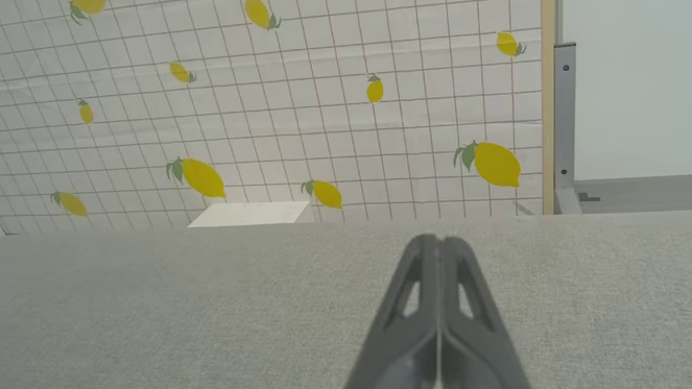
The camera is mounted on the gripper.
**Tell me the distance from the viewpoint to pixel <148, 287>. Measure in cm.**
40.2 cm.

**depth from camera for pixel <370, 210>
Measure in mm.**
957 mm.

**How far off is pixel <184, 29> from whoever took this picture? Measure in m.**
0.912 m.

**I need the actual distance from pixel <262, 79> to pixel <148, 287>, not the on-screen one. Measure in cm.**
57.5 cm.

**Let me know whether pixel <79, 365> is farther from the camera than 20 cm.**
Yes.

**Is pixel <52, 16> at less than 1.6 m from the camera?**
Yes.

